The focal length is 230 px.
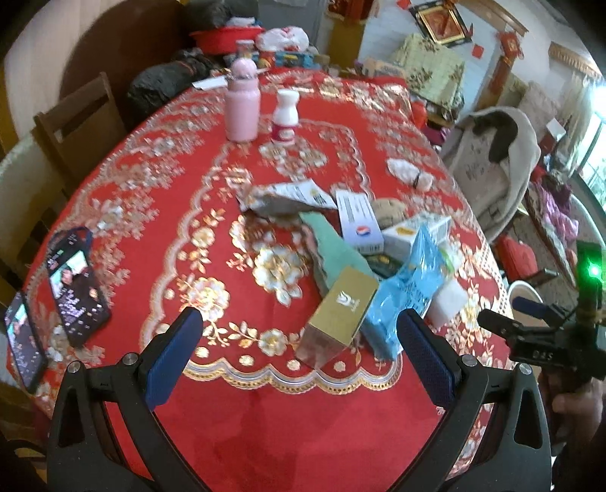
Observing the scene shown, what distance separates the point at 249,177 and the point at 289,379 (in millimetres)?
293

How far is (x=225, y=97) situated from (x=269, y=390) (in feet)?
1.467

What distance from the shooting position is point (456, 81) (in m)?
1.781

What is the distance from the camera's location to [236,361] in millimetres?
196

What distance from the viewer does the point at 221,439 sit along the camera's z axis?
5.81 inches

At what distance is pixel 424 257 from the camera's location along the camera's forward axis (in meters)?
0.208

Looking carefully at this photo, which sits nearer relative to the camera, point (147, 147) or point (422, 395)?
point (422, 395)

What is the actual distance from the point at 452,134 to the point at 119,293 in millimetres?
1359

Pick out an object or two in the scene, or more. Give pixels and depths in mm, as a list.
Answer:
- green packet (333, 246): 223 mm
- gold box (342, 310): 131 mm
- blue snack bag (405, 287): 195 mm
- white carton (358, 219): 281 mm

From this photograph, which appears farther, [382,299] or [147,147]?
[147,147]

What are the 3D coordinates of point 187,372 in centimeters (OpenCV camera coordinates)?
(-10.6, 11.9, 18.0)

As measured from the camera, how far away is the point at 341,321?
127 millimetres

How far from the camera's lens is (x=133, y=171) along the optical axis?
33.7 centimetres

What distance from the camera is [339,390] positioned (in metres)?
0.191

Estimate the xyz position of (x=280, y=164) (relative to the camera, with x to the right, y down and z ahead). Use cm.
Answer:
(-3.4, -14.5, 38.5)

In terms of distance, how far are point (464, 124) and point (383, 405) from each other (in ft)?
4.009

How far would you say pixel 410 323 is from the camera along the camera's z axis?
9.6cm

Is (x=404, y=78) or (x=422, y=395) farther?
(x=404, y=78)
